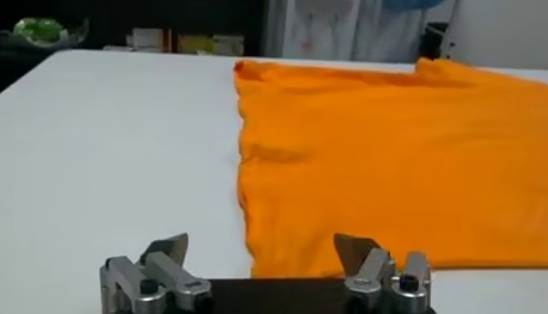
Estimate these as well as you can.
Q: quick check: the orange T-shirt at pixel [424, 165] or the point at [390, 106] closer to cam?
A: The orange T-shirt at pixel [424, 165]
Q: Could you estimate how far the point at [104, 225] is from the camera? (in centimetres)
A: 27.9 cm
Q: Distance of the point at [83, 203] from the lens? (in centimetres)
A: 29.7 cm
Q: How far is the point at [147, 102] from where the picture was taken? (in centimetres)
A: 47.6 cm
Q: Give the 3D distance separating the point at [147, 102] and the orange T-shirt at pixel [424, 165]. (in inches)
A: 12.7 in
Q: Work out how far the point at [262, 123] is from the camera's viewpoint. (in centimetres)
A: 44.8 cm
